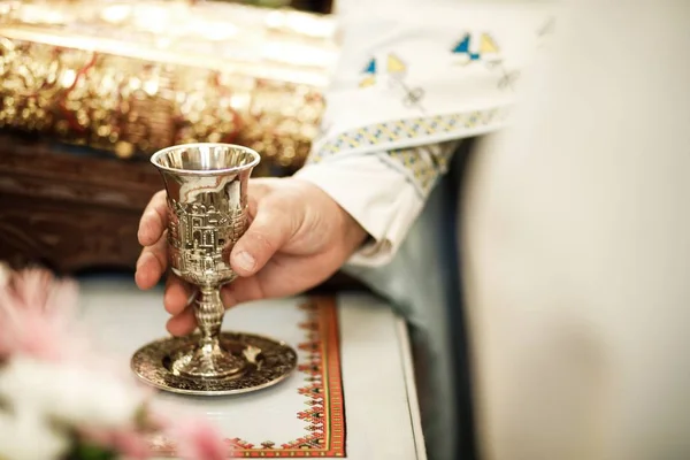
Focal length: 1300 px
real length of the chalice base at [217, 372] = 9.8 centimeters.
real distance the silver chalice at [209, 270] to the chalice base at [217, 372] = 7.1 centimeters.
the silver chalice at [209, 270] overall length = 14.3 centimeters.
